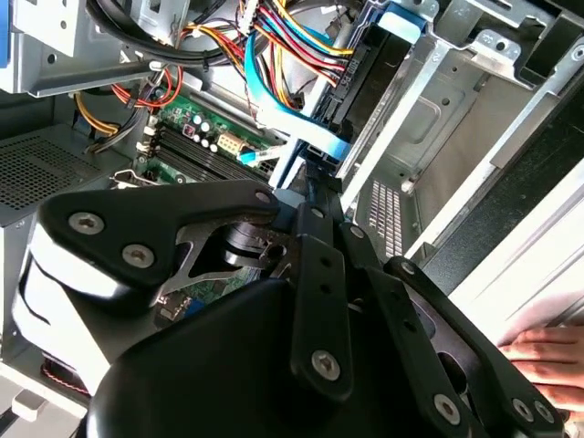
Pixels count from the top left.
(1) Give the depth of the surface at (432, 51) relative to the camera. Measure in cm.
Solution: approximately 14.7 centimeters
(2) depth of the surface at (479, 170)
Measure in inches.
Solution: approximately 6.0 inches
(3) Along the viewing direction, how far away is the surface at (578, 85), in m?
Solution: approximately 0.125 meters
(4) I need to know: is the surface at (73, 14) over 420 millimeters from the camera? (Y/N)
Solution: N
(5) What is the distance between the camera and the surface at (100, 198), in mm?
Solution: approximately 81 millimeters
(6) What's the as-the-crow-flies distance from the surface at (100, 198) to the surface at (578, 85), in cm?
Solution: approximately 15.6 centimeters
